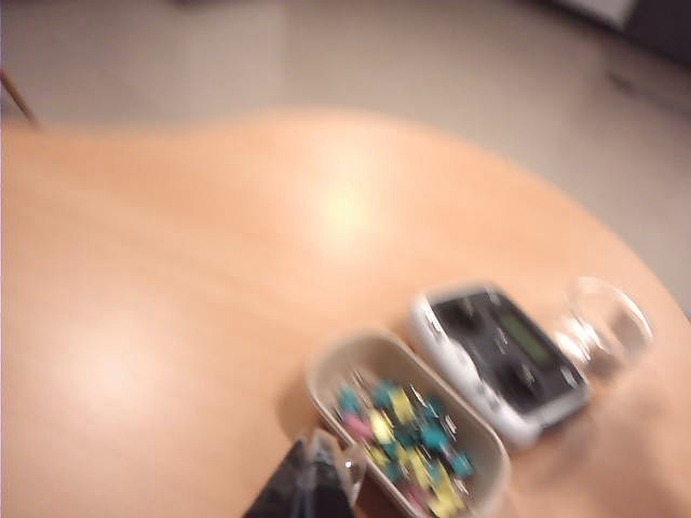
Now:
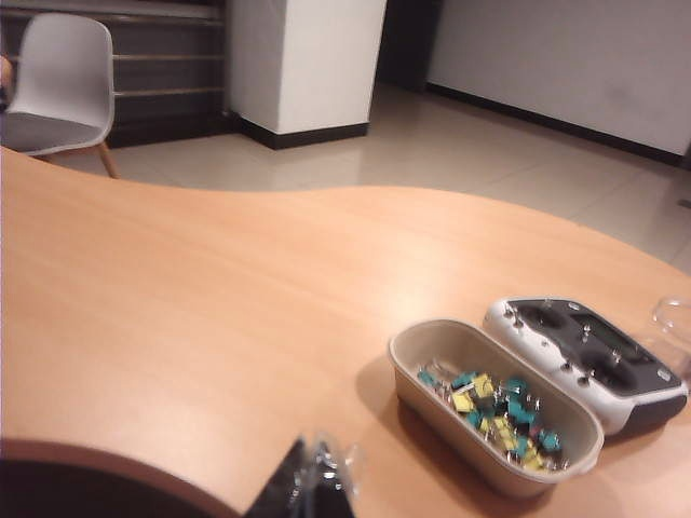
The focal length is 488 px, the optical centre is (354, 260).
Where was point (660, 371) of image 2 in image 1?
[567, 374]
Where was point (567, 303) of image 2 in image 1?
[486, 296]
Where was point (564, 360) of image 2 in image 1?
[479, 380]
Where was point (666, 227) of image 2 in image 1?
[589, 115]
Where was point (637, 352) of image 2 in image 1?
[549, 352]
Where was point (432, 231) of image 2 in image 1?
[358, 186]
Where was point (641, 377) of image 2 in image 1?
[549, 386]
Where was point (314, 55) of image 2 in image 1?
out of view
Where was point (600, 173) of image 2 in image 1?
[534, 51]
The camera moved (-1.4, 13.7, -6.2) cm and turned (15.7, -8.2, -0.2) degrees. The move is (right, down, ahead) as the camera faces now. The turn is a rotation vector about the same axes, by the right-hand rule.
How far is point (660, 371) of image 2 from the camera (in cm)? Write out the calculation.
Same point in image 1: (567, 374)
Lens distortion: small
Without the rotation = (567, 374) rotated by (-15.7, 8.2, 0.2) degrees = (688, 548)
Disparity in y = 548 - 371 = 177 px
Pixels from centre = 548 - 260 = 288 px
Depth = (focal length * move down - pixels from centre * move ahead) / disparity = (488 * 13.7 - 288 * (-6.2)) / 177 = (6685.6 - (-1785.6)) / 177 = 8471.2 / 177 = 47.9 cm
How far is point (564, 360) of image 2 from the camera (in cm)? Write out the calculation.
Same point in image 1: (479, 380)
Lens distortion: small
Without the rotation = (479, 380) rotated by (-15.7, 8.2, 0.2) degrees = (577, 548)
Disparity in y = 548 - 360 = 188 px
Pixels from centre = 548 - 260 = 288 px
Depth = (focal length * move down - pixels from centre * move ahead) / disparity = (488 * 13.7 - 288 * (-6.2)) / 188 = (6685.6 - (-1785.6)) / 188 = 8471.2 / 188 = 45.1 cm
